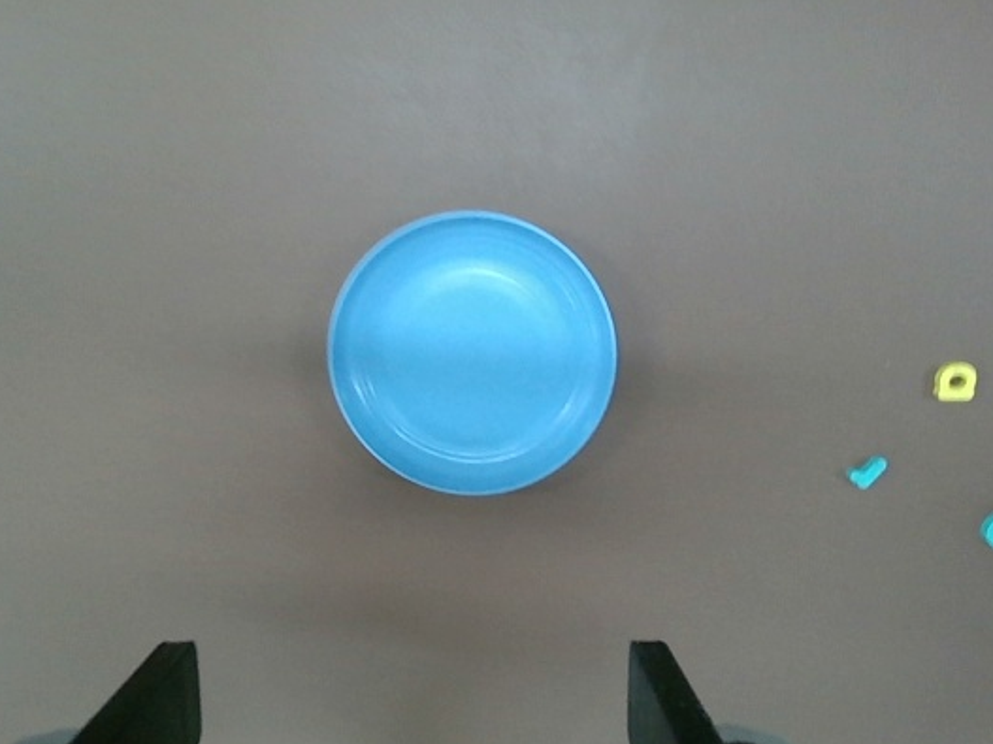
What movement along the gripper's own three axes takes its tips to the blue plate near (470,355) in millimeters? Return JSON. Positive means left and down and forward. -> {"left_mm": -15, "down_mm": -49, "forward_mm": 360}
